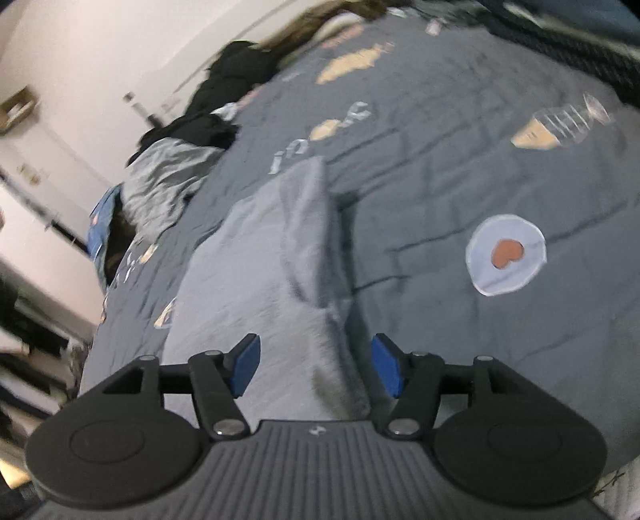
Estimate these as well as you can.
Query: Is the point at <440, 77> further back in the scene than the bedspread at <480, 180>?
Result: yes
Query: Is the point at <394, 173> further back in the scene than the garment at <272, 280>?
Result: yes
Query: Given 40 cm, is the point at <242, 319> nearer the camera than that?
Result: yes
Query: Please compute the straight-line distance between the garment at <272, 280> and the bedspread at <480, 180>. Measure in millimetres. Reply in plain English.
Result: Straight-line distance, the garment at <272, 280> to the bedspread at <480, 180>: 203 mm.
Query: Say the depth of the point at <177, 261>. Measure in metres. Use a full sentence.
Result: The camera sees the point at <177, 261> at a depth of 0.519 m.
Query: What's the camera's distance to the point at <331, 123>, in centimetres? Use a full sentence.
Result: Measured from the camera, the point at <331, 123> is 47.4 cm away.
